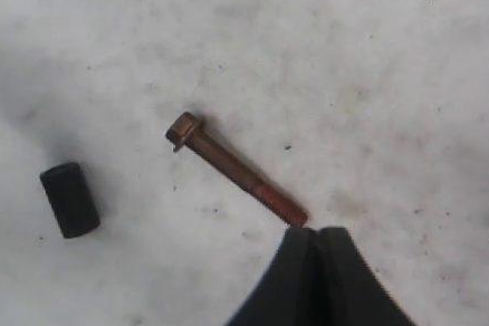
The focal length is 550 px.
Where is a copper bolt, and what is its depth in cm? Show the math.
Location: (188, 133)
Edges: (172, 125), (299, 206)
Span in the image = √((299 - 172)² + (206 - 125)²) = 151 px
Physical span ≈ 6.9 cm
Distance = focal length · physical span / span in the image = 550 · 6.9 / 151 = 25.1 cm
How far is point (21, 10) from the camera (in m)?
0.259
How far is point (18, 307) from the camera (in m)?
0.310
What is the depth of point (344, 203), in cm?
25.1
